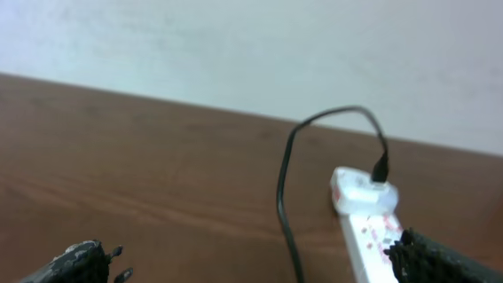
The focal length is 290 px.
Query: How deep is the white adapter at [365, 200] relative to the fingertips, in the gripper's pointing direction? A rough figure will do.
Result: 209mm
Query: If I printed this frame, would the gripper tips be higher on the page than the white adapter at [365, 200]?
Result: no
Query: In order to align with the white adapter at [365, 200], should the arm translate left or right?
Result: right
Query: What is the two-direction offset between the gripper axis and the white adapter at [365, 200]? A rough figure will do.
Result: 138mm to the right; 109mm down
